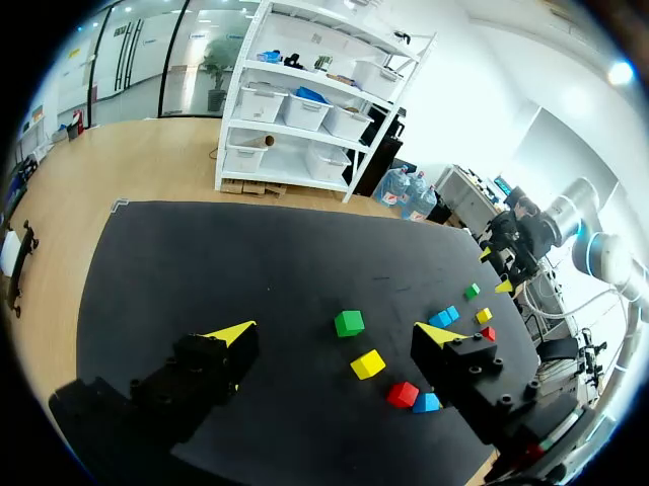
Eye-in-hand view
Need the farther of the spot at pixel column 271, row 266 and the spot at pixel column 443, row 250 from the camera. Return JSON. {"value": "spot at pixel column 443, row 250"}
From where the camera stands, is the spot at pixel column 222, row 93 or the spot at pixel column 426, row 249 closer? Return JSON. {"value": "spot at pixel column 426, row 249"}
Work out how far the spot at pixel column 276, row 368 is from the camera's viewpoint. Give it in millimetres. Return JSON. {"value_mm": 230}
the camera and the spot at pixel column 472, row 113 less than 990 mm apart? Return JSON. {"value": false}
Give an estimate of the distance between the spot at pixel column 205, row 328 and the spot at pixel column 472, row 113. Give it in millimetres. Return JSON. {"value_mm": 3071}
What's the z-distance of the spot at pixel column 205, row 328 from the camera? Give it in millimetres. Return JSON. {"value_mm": 222}
